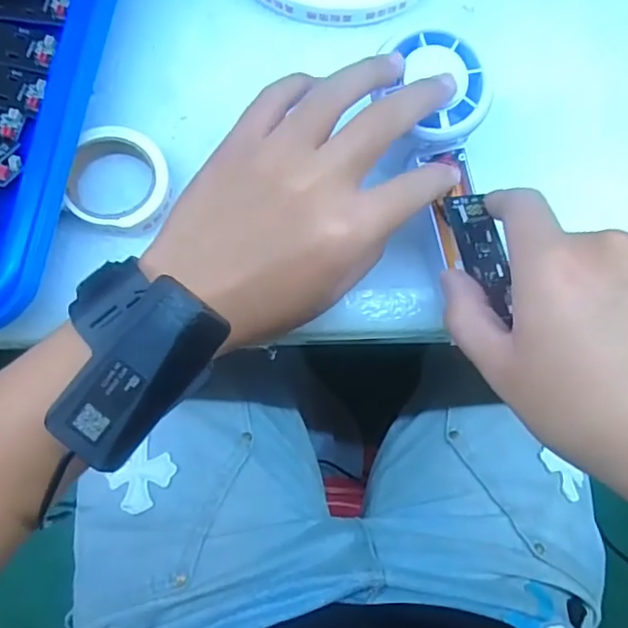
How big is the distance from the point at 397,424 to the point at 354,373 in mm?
210

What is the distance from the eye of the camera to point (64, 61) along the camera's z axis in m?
0.291

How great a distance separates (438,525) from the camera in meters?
0.467

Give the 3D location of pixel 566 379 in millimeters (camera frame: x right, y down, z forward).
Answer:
(90, 23, 210)

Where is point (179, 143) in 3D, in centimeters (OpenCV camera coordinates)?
(-7.6, -9.6, 33.2)

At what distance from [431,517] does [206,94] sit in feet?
1.180

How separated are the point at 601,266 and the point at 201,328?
5.59 inches

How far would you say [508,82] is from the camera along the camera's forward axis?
36.0cm

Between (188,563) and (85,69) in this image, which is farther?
(188,563)

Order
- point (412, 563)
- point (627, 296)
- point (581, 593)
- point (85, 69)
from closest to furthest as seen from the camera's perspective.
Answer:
point (627, 296), point (85, 69), point (412, 563), point (581, 593)

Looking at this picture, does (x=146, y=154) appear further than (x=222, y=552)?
No

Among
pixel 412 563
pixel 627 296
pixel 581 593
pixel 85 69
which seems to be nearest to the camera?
pixel 627 296

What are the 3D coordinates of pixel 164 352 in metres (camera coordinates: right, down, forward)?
(-0.051, 0.013, 0.200)

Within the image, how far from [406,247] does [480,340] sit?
3.66 inches

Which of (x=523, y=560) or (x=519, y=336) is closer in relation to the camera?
(x=519, y=336)

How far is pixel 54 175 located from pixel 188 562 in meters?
0.285

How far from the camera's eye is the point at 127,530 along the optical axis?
0.430 metres

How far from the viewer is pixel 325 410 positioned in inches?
29.10

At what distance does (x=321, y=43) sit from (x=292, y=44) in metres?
0.017

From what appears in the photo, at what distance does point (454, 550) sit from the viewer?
434 mm

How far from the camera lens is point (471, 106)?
278 mm

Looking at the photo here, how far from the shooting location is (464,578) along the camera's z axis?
420 millimetres

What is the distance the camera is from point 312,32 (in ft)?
1.121
